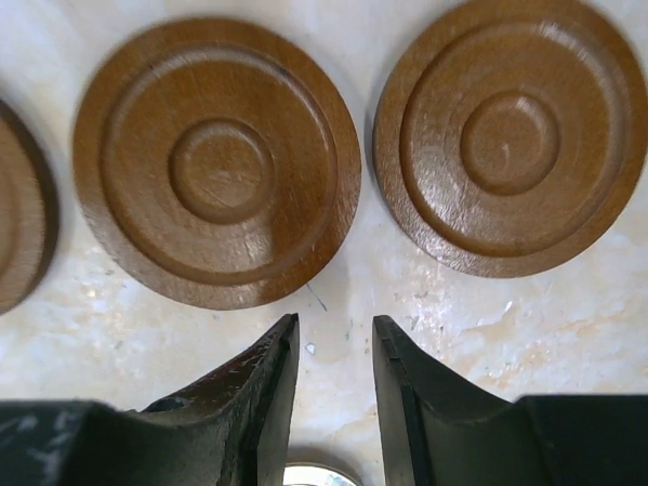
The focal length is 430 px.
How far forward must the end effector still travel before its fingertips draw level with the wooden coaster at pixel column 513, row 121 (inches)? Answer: roughly 2.7 inches
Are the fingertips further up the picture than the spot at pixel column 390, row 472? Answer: yes
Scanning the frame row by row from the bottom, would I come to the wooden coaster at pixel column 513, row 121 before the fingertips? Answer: no
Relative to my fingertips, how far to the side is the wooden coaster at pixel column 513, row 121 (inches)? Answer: right: 2.7 inches
